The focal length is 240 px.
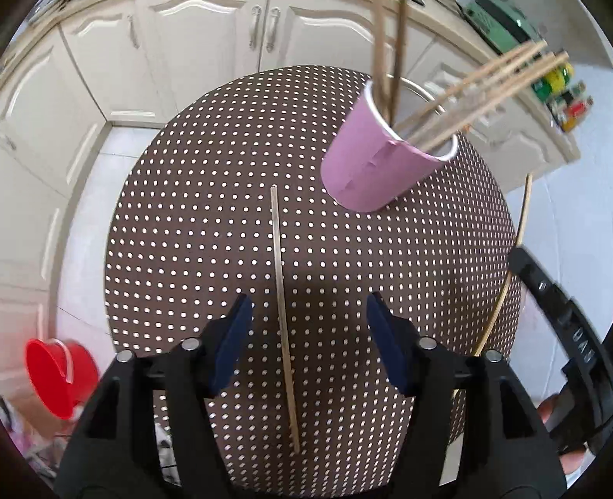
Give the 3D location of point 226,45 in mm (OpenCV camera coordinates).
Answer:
(-220, -544, 440)

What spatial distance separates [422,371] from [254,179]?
0.196 m

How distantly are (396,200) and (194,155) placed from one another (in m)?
0.211

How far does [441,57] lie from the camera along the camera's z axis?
375 millimetres

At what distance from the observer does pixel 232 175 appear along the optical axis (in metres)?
0.204

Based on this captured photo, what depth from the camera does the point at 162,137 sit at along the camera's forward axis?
0.639 feet

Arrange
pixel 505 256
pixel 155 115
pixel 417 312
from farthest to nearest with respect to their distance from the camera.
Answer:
pixel 155 115 → pixel 505 256 → pixel 417 312

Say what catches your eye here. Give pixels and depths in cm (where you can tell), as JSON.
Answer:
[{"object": "single chopstick", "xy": [280, 277], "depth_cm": 19.7}, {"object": "round dotted table", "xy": [191, 229], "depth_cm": 18.7}, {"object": "pink cup", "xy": [385, 163], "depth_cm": 14.3}, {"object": "red bucket", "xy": [60, 378]}]

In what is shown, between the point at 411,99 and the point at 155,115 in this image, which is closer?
the point at 411,99

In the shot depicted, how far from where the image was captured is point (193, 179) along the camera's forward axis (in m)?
0.195

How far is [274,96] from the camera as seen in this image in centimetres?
23.2

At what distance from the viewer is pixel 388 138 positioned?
4.86 inches

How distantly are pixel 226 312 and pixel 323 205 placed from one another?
127 mm

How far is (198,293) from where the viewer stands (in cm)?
18.0

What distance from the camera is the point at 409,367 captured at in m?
0.067

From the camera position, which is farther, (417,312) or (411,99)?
(417,312)

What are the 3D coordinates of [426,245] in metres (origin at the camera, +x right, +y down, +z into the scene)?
(0.130, -0.004, 0.236)

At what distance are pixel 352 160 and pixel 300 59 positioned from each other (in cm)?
54.7
